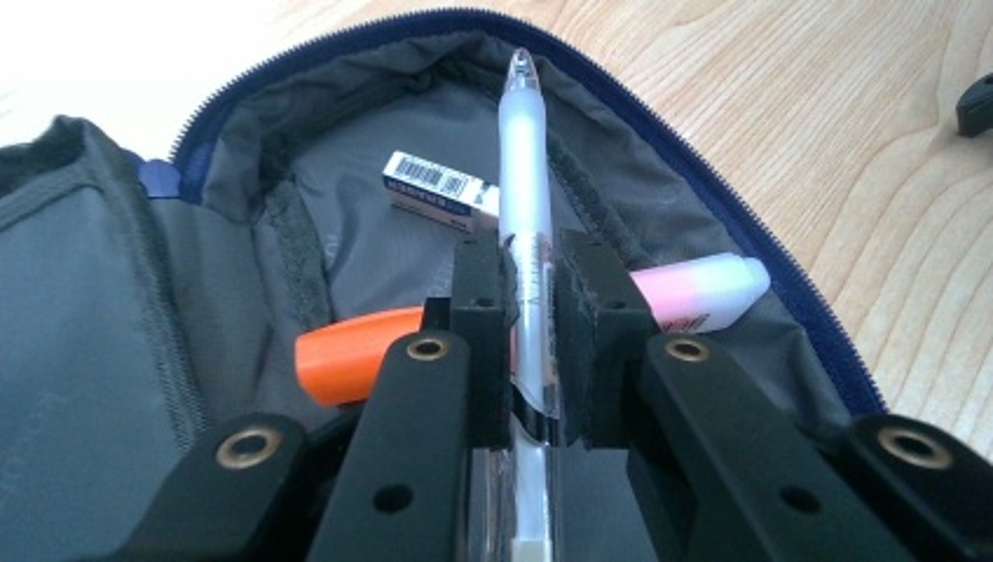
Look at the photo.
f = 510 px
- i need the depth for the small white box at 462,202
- 0.154 m.
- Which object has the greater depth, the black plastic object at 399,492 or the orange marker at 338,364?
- The orange marker.
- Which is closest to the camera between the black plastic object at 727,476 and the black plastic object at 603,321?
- The black plastic object at 727,476.
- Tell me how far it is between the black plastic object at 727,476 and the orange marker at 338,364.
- 0.086 m.
